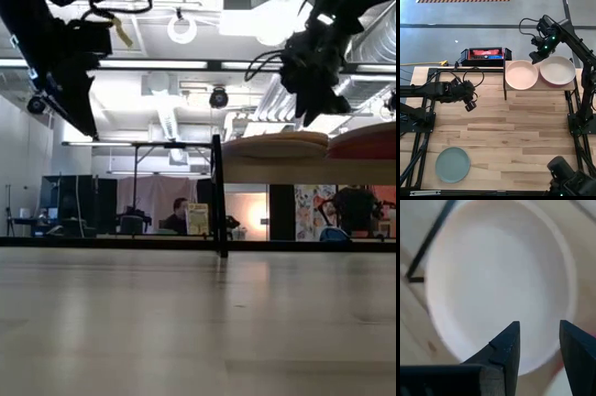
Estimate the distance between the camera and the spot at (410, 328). about 0.551 m
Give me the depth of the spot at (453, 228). about 0.206 m
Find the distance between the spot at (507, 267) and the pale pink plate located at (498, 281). about 0.020 m
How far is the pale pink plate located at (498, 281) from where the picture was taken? about 0.214 m
